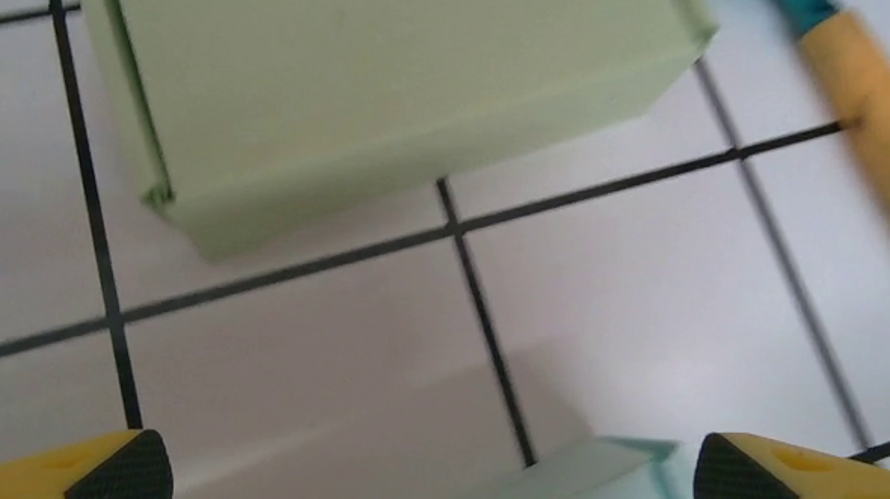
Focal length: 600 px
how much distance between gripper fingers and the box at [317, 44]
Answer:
Roughly 102 mm.
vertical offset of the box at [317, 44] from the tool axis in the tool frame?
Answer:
Up by 51 mm.
